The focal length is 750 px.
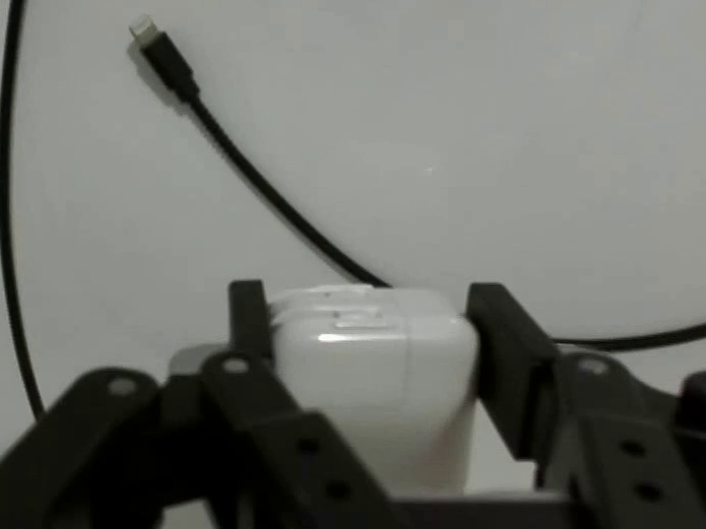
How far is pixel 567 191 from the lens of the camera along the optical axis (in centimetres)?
21.3

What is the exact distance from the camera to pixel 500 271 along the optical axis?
225 millimetres

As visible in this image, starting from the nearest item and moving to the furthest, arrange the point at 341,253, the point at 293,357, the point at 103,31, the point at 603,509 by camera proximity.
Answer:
the point at 603,509
the point at 293,357
the point at 103,31
the point at 341,253

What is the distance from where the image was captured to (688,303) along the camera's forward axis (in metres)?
0.225

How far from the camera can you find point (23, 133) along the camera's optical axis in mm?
216

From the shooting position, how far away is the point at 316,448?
0.097 m

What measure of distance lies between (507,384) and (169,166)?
0.391 ft

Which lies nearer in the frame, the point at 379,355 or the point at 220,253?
the point at 379,355

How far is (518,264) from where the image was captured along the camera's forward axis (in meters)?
0.223

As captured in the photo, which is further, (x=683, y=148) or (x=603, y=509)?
(x=683, y=148)

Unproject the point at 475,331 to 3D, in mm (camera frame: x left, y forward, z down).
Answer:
(-26, 168, 15)

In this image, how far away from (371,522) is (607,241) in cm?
15.5

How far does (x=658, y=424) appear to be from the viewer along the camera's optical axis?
0.111m

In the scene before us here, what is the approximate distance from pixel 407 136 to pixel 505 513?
129 millimetres

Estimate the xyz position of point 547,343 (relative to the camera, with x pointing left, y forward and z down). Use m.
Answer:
(-0.035, 0.145, 0.014)

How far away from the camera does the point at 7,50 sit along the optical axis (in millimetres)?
204

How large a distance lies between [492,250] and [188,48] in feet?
0.340
